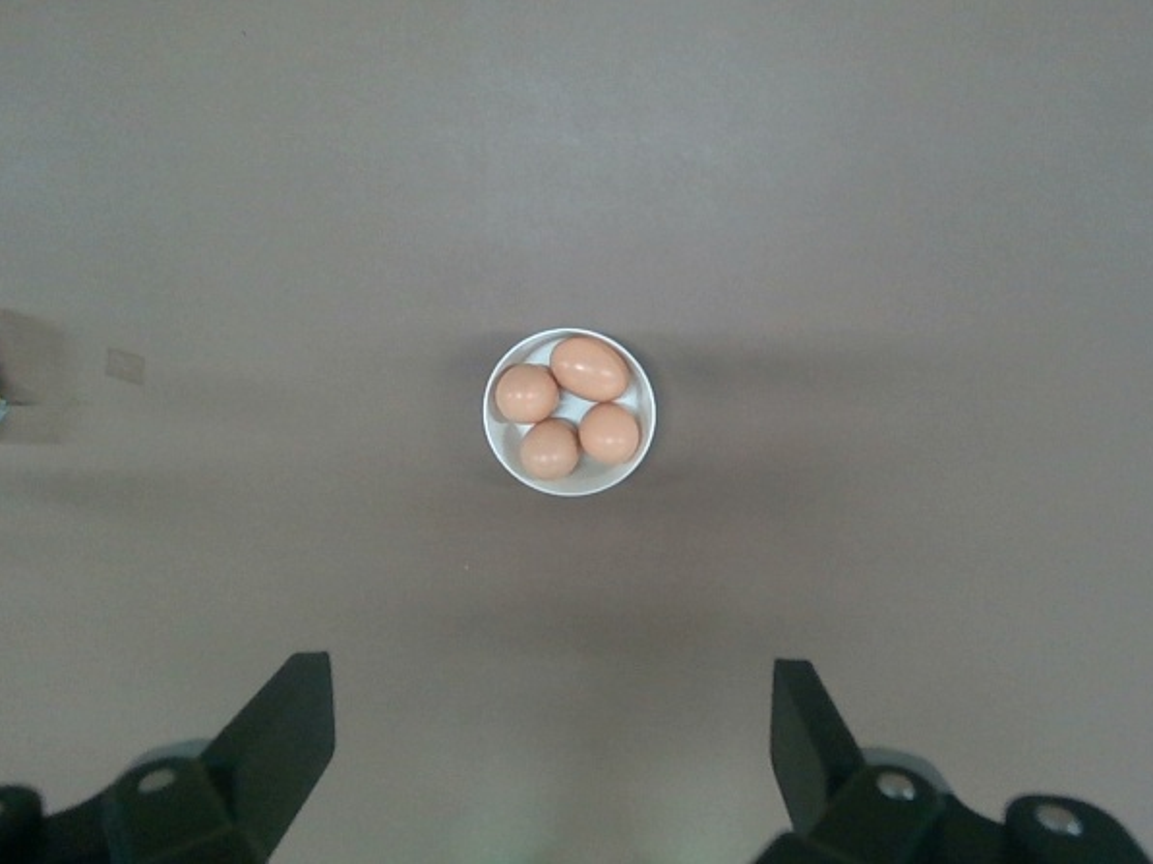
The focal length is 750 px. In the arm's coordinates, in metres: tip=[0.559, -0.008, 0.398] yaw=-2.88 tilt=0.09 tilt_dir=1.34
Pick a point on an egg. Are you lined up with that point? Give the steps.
Egg: pixel (589, 366)
Where the gripper would land: (609, 387)
Gap right in the image ≈ -0.013 m
Gap up in the image ≈ 0.016 m
Image right, in the arm's axes = (cos(yaw), sin(yaw)) = (cos(-2.88), sin(-2.88)) = (-0.966, -0.259)
Image up, in the arm's axes = (-sin(yaw), cos(yaw)) = (0.259, -0.966)
Move = gap right × image right + gap up × image up = -0.013 × (-0.966, -0.259) + 0.016 × (0.259, -0.966) = (0.017, -0.012) m
Goal = tip + move = (0.559, -0.008) + (0.017, -0.012) = (0.576, -0.020) m
Distance to move = √(0.017² + (-0.012)²) = 0.021 m
Lined up (within 0.02 m)? 0.021 ≥ 0.02, so no
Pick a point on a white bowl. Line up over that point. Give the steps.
White bowl: pixel (592, 476)
Where the gripper would land: (609, 387)
Gap right in the image ≈ -0.013 m
Gap up in the image ≈ -0.065 m
Image right, in the arm's axes = (cos(yaw), sin(yaw)) = (cos(-2.88), sin(-2.88)) = (-0.966, -0.259)
Image up, in the arm's axes = (-sin(yaw), cos(yaw)) = (0.259, -0.966)
Move = gap right × image right + gap up × image up = -0.013 × (-0.966, -0.259) + (-0.065) × (0.259, -0.966) = (-0.004, 0.066) m
Goal = tip + move = (0.559, -0.008) + (-0.004, 0.066) = (0.555, 0.058) m
Distance to move = √((-0.004)² + 0.066²) = 0.066 m
Lined up already (within 0.02 m)? 0.066 ≥ 0.02, so no
